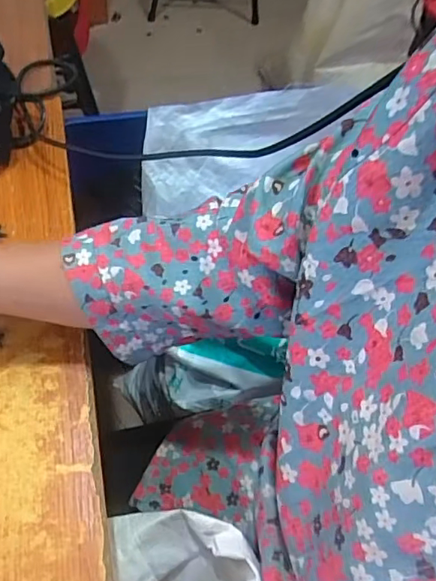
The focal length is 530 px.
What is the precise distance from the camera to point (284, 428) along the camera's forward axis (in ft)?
1.105

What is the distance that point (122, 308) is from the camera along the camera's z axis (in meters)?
0.386

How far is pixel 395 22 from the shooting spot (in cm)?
149.4

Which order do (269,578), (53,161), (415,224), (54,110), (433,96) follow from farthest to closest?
(54,110) → (53,161) → (269,578) → (415,224) → (433,96)

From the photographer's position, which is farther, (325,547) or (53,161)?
(53,161)

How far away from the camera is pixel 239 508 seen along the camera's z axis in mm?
455

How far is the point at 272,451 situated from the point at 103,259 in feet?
0.701

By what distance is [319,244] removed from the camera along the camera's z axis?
0.294 meters

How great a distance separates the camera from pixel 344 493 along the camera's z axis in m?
0.284

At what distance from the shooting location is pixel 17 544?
0.337m

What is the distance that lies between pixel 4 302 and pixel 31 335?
0.218 feet

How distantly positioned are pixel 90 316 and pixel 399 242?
217mm

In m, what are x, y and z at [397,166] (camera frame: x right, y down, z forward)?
(0.078, -0.054, 0.262)

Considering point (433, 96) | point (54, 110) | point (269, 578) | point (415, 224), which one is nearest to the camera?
point (433, 96)

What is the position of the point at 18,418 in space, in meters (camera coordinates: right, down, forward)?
(-0.157, 0.101, 0.392)

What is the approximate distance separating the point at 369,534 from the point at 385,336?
0.328 feet

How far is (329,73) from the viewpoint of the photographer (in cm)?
153.4

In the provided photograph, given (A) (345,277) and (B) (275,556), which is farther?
(B) (275,556)

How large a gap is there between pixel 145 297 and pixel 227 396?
1.249ft

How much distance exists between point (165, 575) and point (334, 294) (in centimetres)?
28.2

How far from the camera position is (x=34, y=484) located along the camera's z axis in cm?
36.3

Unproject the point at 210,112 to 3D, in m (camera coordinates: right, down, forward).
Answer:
(-0.015, -0.212, 0.677)

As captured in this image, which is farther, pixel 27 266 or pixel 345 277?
pixel 27 266
